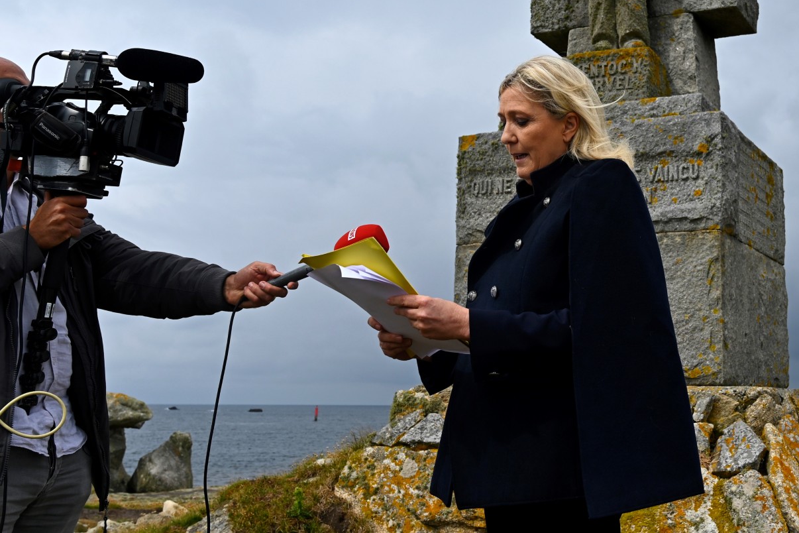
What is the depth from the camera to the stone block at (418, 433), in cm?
501.6
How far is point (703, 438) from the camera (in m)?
4.594
